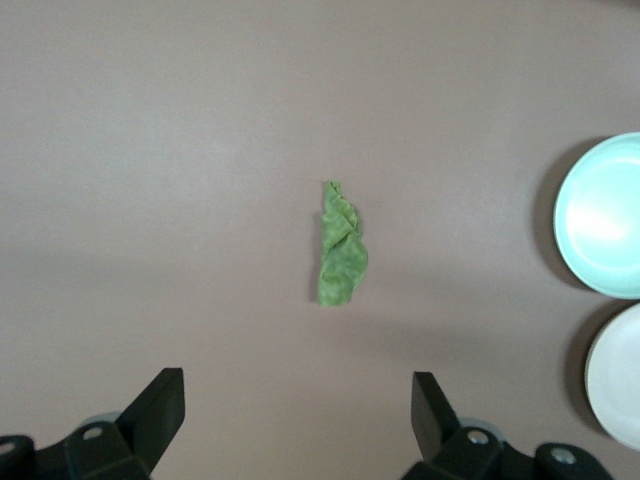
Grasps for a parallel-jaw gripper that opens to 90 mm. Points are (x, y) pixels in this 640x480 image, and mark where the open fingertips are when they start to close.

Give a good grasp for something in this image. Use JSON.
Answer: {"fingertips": [[306, 250], [371, 224]]}

